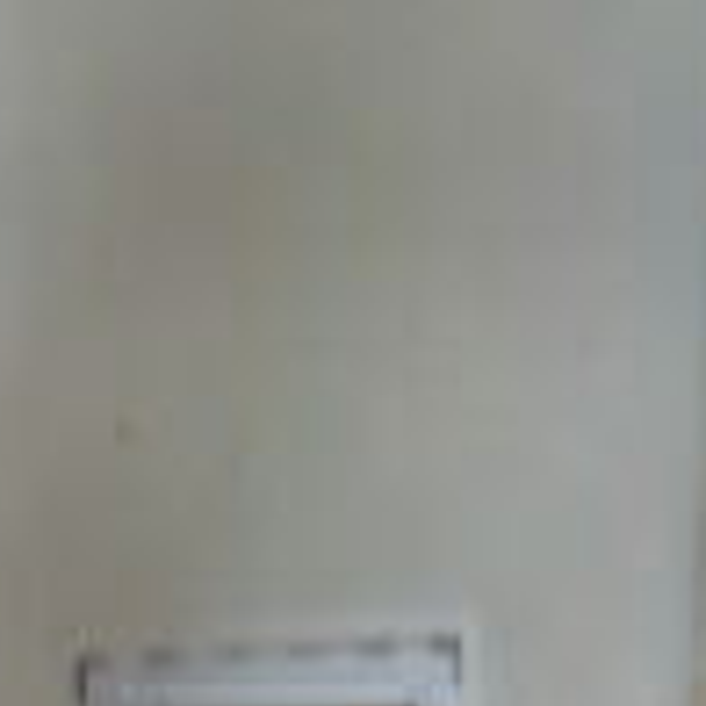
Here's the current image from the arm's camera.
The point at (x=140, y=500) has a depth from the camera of 3 in.
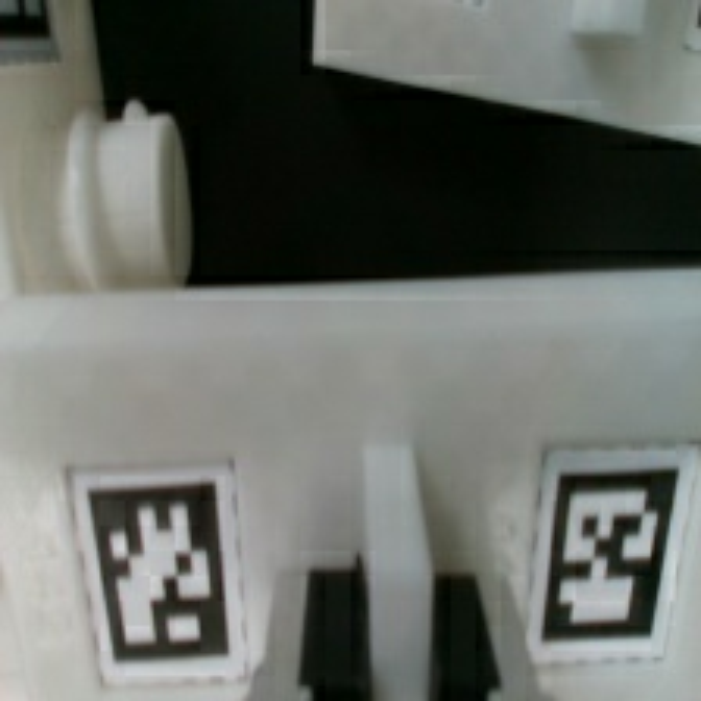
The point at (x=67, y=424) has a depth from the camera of 3 in.
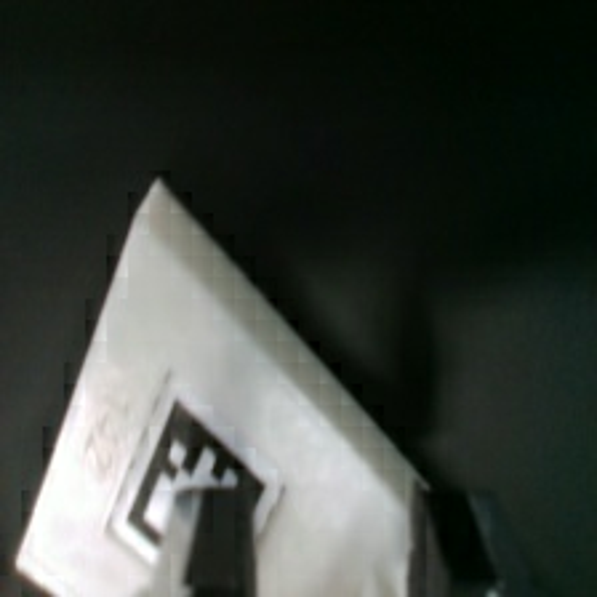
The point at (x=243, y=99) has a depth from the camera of 3 in.
